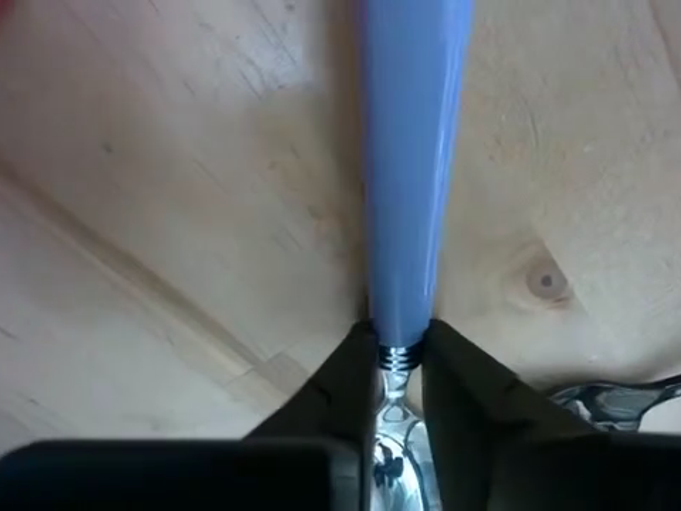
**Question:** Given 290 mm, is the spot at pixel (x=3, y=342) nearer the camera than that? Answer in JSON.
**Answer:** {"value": true}

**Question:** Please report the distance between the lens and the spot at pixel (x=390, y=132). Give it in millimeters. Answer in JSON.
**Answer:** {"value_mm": 76}

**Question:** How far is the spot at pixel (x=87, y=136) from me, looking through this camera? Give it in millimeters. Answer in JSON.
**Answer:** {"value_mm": 88}

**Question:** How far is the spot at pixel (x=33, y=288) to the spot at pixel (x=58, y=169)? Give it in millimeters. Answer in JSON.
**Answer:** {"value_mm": 34}

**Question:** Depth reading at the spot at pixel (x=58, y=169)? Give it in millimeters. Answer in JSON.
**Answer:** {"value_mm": 92}

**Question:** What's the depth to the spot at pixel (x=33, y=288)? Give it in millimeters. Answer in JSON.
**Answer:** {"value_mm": 108}

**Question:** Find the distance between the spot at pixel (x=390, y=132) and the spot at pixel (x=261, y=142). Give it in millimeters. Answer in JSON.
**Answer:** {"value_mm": 25}

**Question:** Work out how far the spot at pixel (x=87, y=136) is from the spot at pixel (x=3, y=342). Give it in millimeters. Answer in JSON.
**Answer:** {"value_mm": 66}

